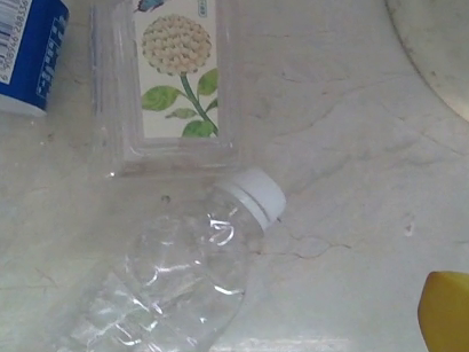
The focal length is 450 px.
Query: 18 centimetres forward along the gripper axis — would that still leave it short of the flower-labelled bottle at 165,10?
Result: No
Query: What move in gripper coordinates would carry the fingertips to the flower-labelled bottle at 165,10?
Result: 0.9 centimetres to the left, 4.0 centimetres up and 8.9 centimetres forward
